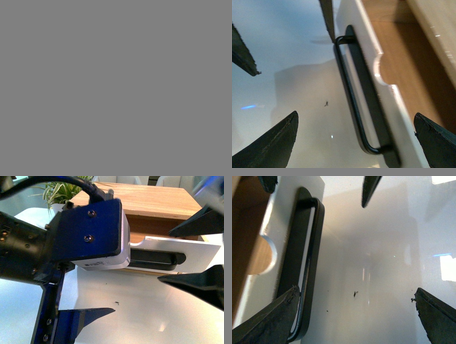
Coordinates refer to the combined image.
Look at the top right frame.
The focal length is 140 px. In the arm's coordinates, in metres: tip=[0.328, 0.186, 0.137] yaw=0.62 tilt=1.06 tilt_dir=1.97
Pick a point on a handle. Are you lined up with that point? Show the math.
Handle: at (352, 101)
Spot straight below the gripper: (305, 143)
Offset right in the picture ≈ 0.024 m
Offset up in the picture ≈ 0.035 m
Picture right, in the arm's axes = (cos(yaw), sin(yaw)) = (cos(0.62), sin(0.62)) = (0.814, 0.581)
Picture up, in the arm's axes = (-sin(yaw), cos(yaw)) = (-0.581, 0.814)
Move = offset right × picture right + offset up × picture up = 0.024 × (0.814, 0.581) + 0.035 × (-0.581, 0.814) = (-0.001, 0.042) m
Goal = tip + move = (0.328, 0.186) + (-0.001, 0.042) = (0.327, 0.228) m
Length of the move = √((-0.001)² + 0.042²) = 0.042 m
Lined up (within 0.02 m)? 0.042 ≥ 0.02, so no
